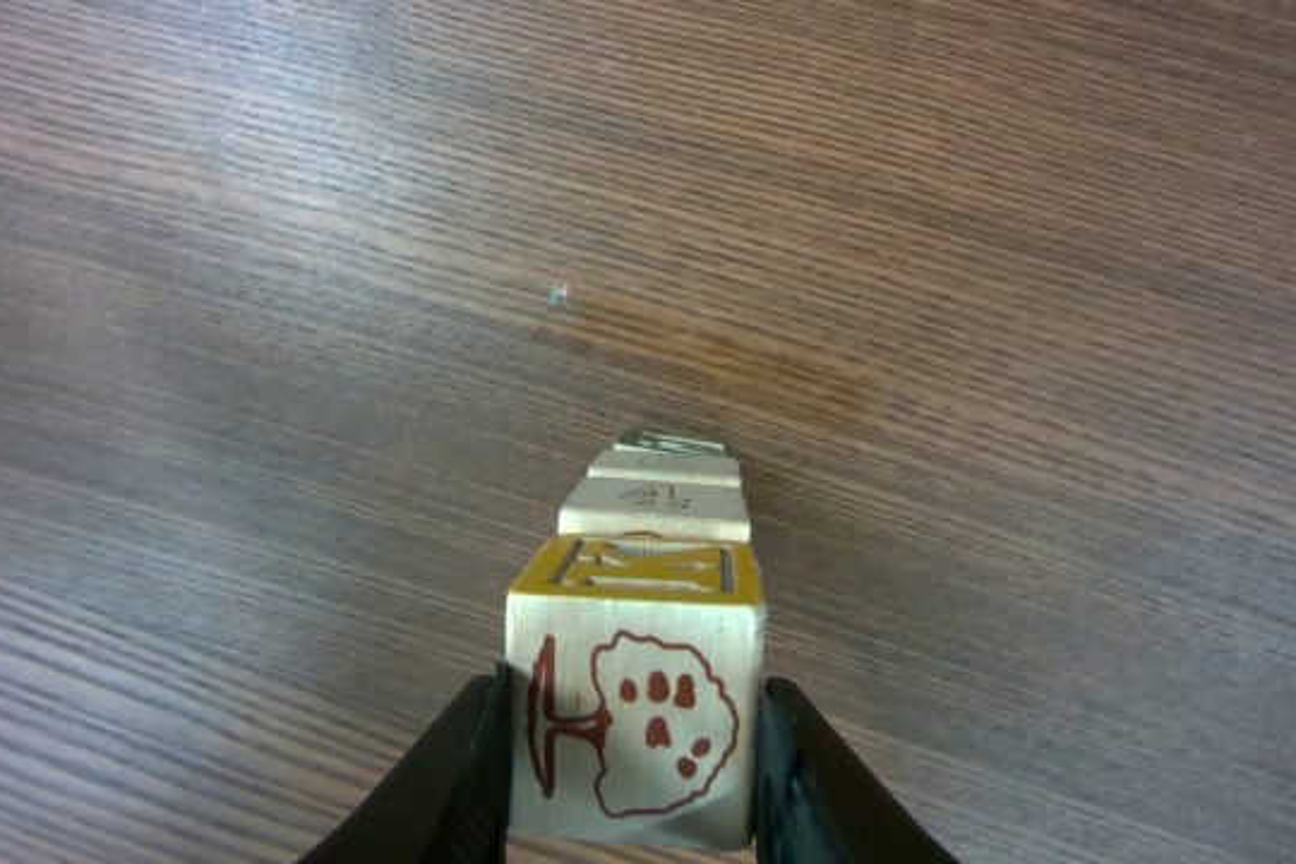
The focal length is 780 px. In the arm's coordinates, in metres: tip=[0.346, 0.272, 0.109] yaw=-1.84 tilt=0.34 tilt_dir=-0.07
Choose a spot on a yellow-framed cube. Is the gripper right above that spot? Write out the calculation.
Yellow-framed cube: pixel (632, 685)
Spot straight below the gripper: (634, 715)
Offset right in the image ≈ 0.000 m
Offset up in the image ≈ 0.006 m
Image right, in the arm's axes = (cos(yaw), sin(yaw)) = (cos(-1.84), sin(-1.84)) = (-0.266, -0.964)
Image up, in the arm's axes = (-sin(yaw), cos(yaw)) = (0.964, -0.266)
Move = offset right * image right + offset up * image up = 0.000 * (-0.266, -0.964) + 0.006 * (0.964, -0.266) = (0.006, -0.002) m
Target = tip + move = (0.346, 0.272) + (0.006, -0.002) = (0.352, 0.270) m
Length of the move = sqrt(0.006^2 + (-0.002)^2) = 0.006 m
Lined up (within 0.02 m)? 0.006 < 0.02, so yes
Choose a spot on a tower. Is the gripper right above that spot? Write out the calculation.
Tower: pixel (649, 502)
Spot straight below the gripper: (634, 715)
Offset right in the image ≈ 0.000 m
Offset up in the image ≈ 0.020 m
Image right, in the arm's axes = (cos(yaw), sin(yaw)) = (cos(-1.84), sin(-1.84)) = (-0.266, -0.964)
Image up, in the arm's axes = (-sin(yaw), cos(yaw)) = (0.964, -0.266)
Move = offset right * image right + offset up * image up = 0.000 * (-0.266, -0.964) + 0.020 * (0.964, -0.266) = (0.019, -0.005) m
Target = tip + move = (0.346, 0.272) + (0.019, -0.005) = (0.365, 0.267) m
Length of the move = sqrt(0.019^2 + (-0.005)^2) = 0.01965 m
Lined up (within 0.02 m)? 0.01965 < 0.02, so yes
